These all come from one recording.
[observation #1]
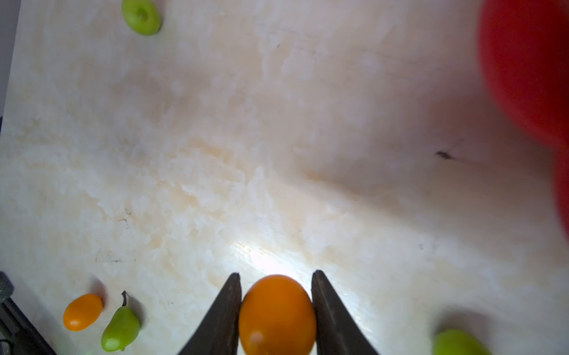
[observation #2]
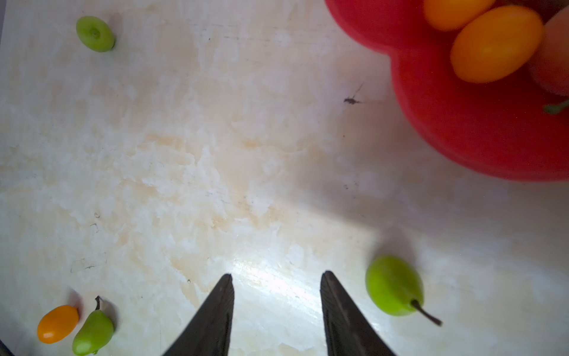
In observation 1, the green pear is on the left.
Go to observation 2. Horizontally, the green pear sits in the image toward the left.
